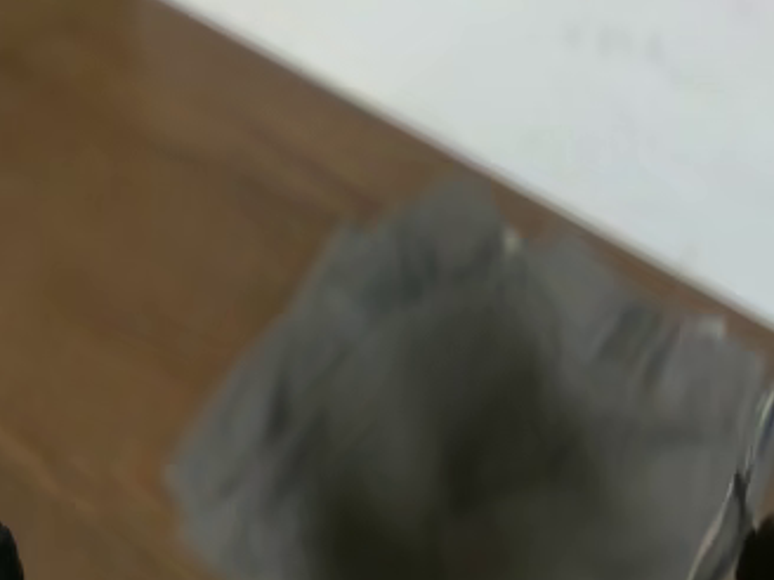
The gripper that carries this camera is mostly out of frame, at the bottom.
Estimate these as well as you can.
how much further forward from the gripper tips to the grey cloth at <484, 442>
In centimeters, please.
24.1
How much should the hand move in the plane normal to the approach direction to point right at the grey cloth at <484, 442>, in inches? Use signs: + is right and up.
(+2.0, -6.6)
